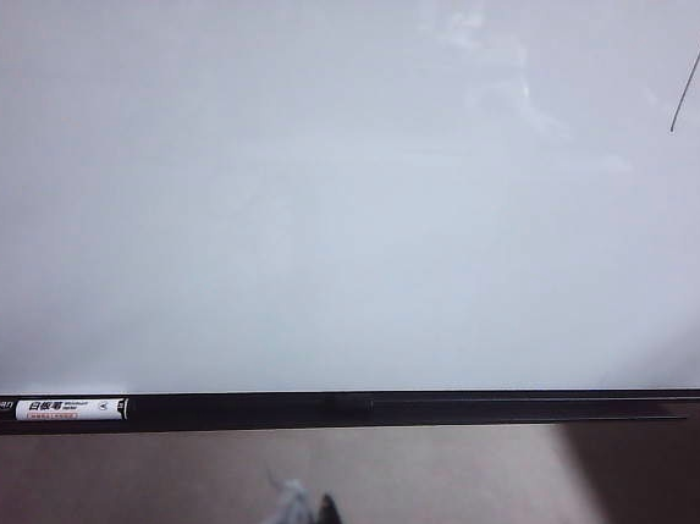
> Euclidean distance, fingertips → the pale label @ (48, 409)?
382mm
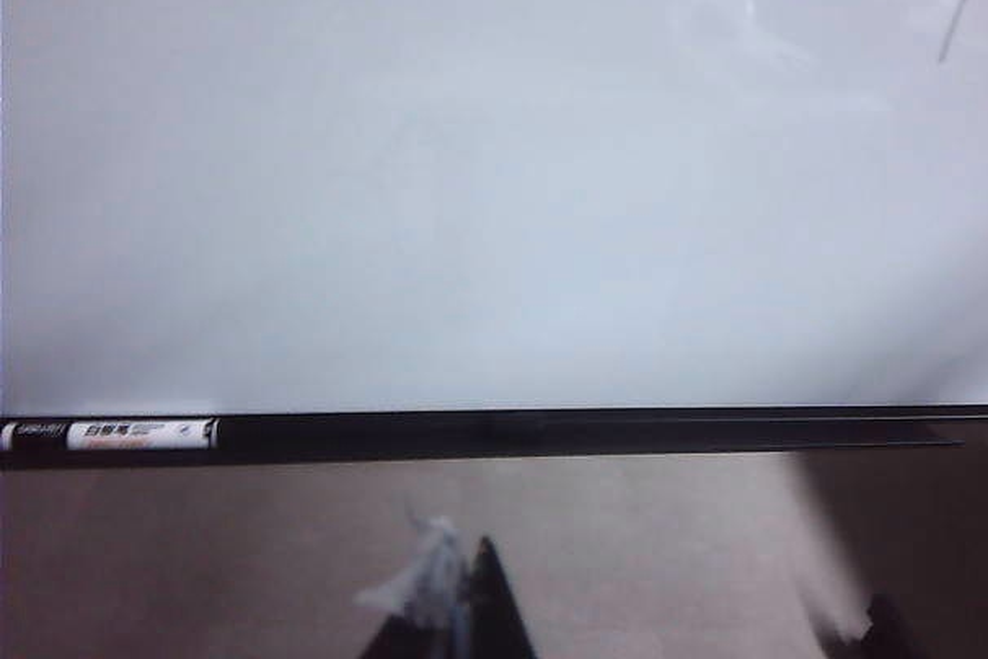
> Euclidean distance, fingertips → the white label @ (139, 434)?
378mm
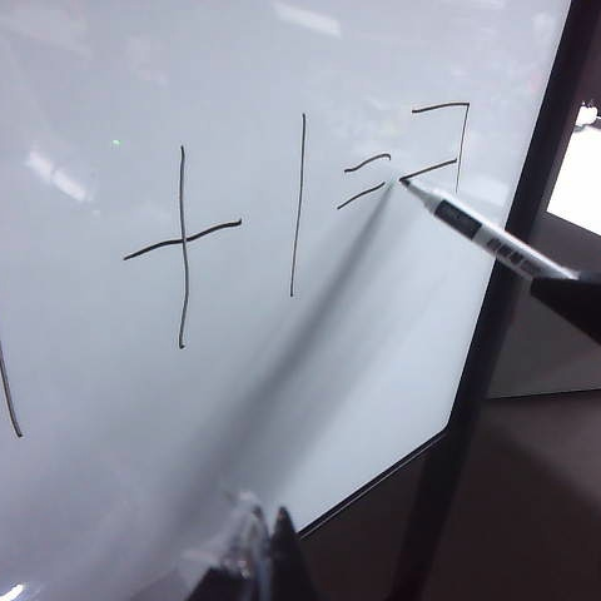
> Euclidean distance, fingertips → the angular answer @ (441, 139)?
330mm
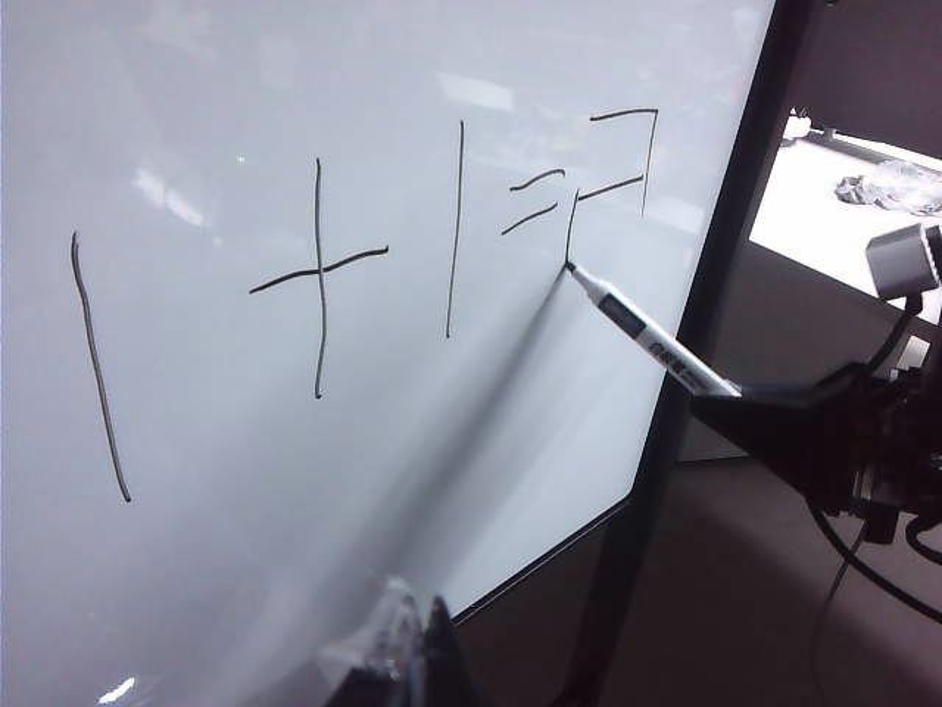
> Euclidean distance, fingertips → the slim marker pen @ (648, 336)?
304mm
